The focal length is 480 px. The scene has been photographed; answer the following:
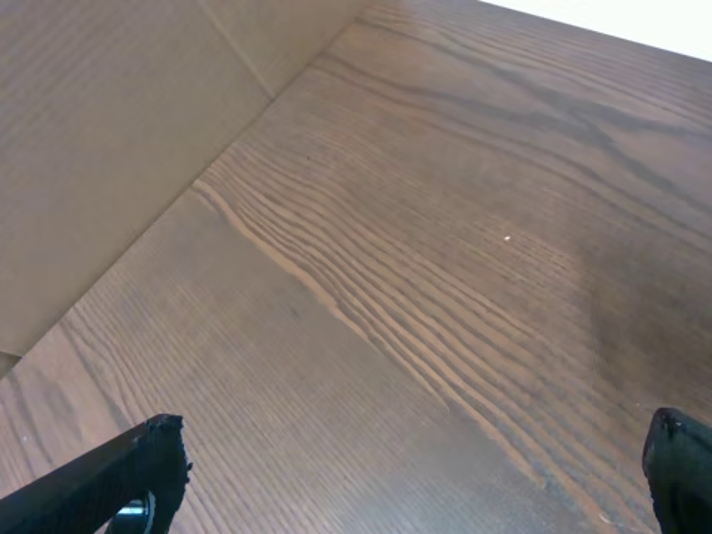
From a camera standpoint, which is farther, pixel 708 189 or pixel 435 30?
pixel 435 30

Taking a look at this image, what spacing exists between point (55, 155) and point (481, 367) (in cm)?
41.4

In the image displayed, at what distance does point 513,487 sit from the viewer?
11.42 inches

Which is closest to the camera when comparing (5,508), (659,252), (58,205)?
(5,508)

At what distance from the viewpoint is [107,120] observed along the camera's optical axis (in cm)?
47.1

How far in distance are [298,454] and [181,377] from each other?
137 mm

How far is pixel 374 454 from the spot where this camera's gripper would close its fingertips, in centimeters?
25.8

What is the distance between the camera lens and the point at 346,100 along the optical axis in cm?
51.5

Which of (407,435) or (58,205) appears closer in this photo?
(407,435)

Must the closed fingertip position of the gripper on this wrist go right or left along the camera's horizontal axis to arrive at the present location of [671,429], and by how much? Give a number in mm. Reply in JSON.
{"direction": "right", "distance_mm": 49}

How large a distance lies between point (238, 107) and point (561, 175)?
1.165ft

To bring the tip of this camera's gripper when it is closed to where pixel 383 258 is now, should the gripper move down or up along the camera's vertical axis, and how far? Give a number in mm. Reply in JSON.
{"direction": "up", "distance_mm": 41}

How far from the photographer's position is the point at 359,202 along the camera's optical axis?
44.3 centimetres

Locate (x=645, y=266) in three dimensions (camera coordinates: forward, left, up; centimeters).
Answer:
(31.8, -20.4, 0.1)

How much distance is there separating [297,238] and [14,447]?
320mm

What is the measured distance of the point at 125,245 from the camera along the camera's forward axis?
0.537 meters

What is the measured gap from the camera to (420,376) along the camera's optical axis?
1.137 ft

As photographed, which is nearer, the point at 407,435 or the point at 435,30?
the point at 407,435

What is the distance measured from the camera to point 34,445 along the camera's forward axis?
459 millimetres

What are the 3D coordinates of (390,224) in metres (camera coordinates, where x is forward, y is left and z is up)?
(0.418, -0.031, 0.037)

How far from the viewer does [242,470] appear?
367 millimetres

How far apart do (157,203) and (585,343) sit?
44.6 cm

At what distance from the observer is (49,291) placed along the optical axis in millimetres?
510

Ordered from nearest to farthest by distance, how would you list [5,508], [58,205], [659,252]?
[5,508] < [659,252] < [58,205]

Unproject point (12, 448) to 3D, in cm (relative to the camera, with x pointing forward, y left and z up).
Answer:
(46.7, 31.0, -16.5)

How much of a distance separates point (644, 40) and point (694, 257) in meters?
0.220

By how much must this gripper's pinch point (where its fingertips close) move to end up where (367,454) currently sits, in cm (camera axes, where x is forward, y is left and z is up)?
(24.1, 0.0, -9.7)
